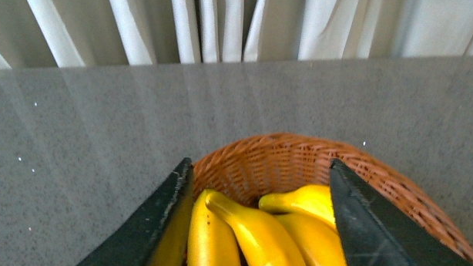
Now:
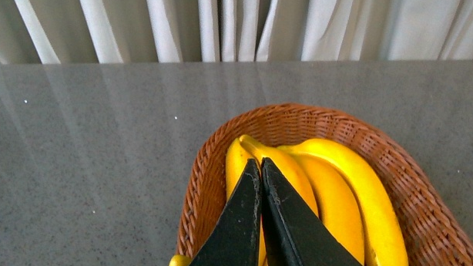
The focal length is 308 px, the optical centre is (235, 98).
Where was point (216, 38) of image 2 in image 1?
[194, 35]
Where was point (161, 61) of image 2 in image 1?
[130, 62]
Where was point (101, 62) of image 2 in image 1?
[59, 65]
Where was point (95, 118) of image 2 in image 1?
[39, 144]
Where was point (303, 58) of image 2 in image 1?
[301, 57]
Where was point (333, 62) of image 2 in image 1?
[337, 60]
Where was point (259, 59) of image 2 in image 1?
[247, 59]
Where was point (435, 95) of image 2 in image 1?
[465, 104]
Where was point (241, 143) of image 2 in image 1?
[208, 205]
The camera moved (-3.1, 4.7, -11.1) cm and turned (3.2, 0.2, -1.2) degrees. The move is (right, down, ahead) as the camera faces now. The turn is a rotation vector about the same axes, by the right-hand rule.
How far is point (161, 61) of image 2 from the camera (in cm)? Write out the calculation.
Match in image 1: (130, 62)
Lens distortion: small
With the camera's turn undone = (130, 62) rotated by (-3.2, -0.2, 1.2) degrees = (130, 77)
Parallax in x = 130 - 161 = -31 px
Pixels from centre = 130 - 235 = -105 px
Depth = (focal length * move right - pixels from centre * move ahead) / parallax = (308 * (-3.1) - (-105) * (-11.1)) / (-31) = (-954.8 - 1165.5) / (-31) = -2120.3 / (-31) = 68.4 cm
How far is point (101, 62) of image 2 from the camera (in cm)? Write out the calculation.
Match in image 1: (59, 65)
Lens distortion: small
With the camera's turn undone = (59, 65) rotated by (-3.2, -0.2, 1.2) degrees = (59, 79)
Parallax in x = 59 - 101 = -42 px
Pixels from centre = 59 - 235 = -176 px
Depth = (focal length * move right - pixels from centre * move ahead) / parallax = (308 * (-3.1) - (-176) * (-11.1)) / (-42) = (-954.8 - 1953.6) / (-42) = -2908.4 / (-42) = 69.2 cm
